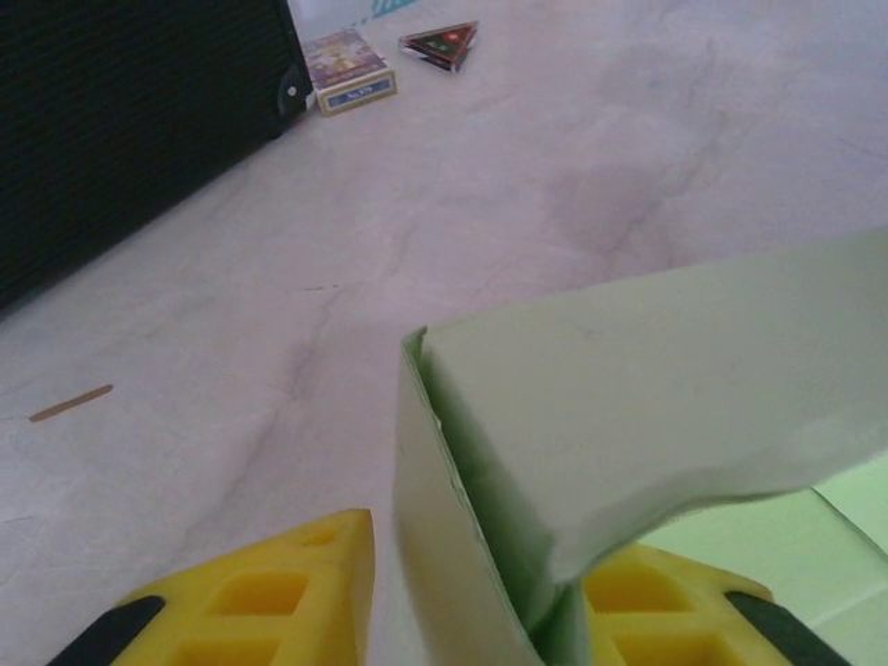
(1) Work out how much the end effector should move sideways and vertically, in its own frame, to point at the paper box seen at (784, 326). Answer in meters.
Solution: right: 0.052 / up: 0.038
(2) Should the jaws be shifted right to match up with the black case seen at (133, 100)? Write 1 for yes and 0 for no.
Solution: 0
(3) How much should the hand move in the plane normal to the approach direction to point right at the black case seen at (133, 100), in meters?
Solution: left: 0.165 / up: 0.058
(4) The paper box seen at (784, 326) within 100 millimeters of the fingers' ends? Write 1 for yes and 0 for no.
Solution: 1
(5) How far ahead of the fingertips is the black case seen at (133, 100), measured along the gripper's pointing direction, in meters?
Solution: 0.253
